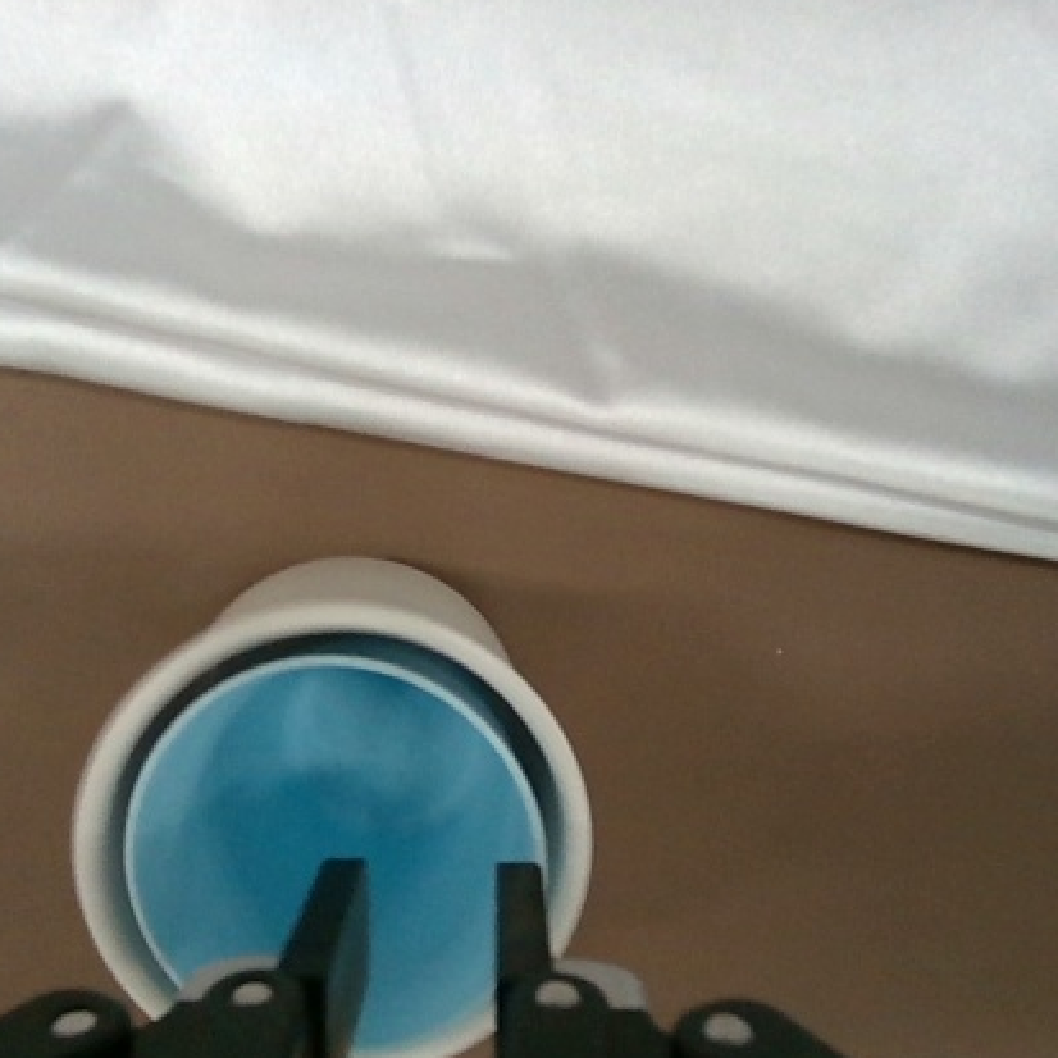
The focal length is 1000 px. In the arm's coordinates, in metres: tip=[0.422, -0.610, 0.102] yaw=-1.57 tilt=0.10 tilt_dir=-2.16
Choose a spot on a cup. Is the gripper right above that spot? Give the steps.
Cup: pixel (349, 716)
Spot straight below the gripper: (423, 787)
Gap right in the picture ≈ -0.017 m
Gap up in the picture ≈ 0.017 m
Picture right, in the arm's axes = (cos(yaw), sin(yaw)) = (cos(-1.57), sin(-1.57)) = (0.001, -1.000)
Picture up, in the arm's axes = (-sin(yaw), cos(yaw)) = (1.000, 0.001)
Move = gap right × picture right + gap up × picture up = -0.017 × (0.001, -1.000) + 0.017 × (1.000, 0.001) = (0.017, 0.017) m
Target = tip + move = (0.422, -0.610) + (0.017, 0.017) = (0.439, -0.593) m
Length of the move = √(0.017² + 0.017²) = 0.024 m
Lined up (within 0.02 m)? 0.024 ≥ 0.02, so no
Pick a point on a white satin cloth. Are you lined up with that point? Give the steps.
White satin cloth: pixel (913, 242)
Spot straight below the gripper: (423, 787)
Gap right in the picture ≈ 0.128 m
Gap up in the picture ≈ 0.131 m
Picture right, in the arm's axes = (cos(yaw), sin(yaw)) = (cos(-1.57), sin(-1.57)) = (0.001, -1.000)
Picture up, in the arm's axes = (-sin(yaw), cos(yaw)) = (1.000, 0.001)
Move = gap right × picture right + gap up × picture up = 0.128 × (0.001, -1.000) + 0.131 × (1.000, 0.001) = (0.131, -0.128) m
Target = tip + move = (0.422, -0.610) + (0.131, -0.128) = (0.553, -0.738) m
Length of the move = √(0.131² + (-0.128)²) = 0.183 m
Lined up (within 0.02 m)? 0.183 ≥ 0.02, so no
